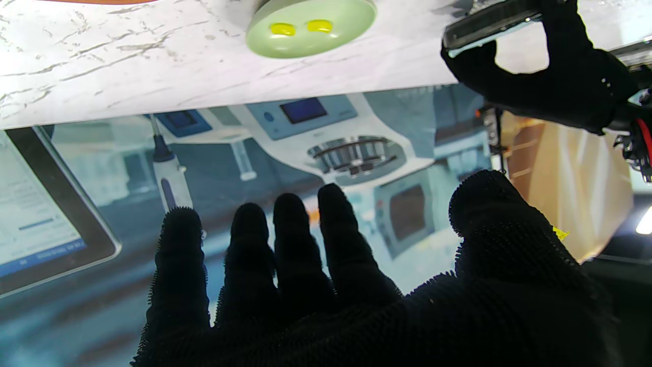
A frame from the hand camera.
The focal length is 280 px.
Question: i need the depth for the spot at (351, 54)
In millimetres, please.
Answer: 319 mm

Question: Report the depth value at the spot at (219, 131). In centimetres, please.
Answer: 66.0 cm

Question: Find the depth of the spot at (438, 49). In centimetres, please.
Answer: 36.0 cm

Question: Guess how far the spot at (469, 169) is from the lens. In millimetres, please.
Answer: 1113 mm

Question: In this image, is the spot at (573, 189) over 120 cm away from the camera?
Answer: Yes

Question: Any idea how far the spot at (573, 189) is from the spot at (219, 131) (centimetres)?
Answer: 197.0 cm

